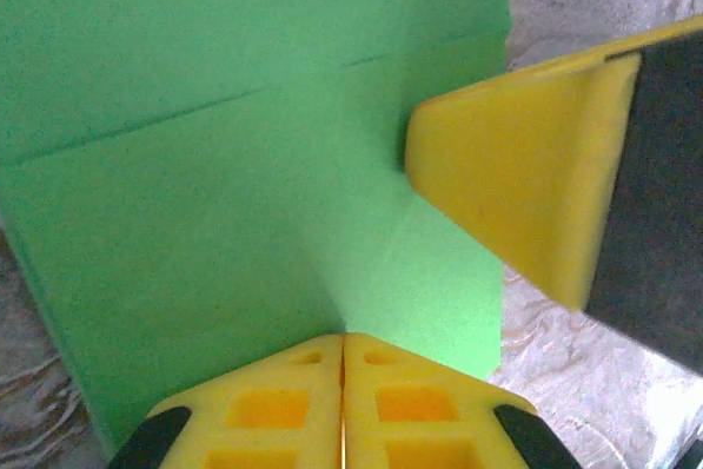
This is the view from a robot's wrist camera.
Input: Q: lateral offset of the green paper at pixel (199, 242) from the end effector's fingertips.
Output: Something like 2.1 cm to the left.
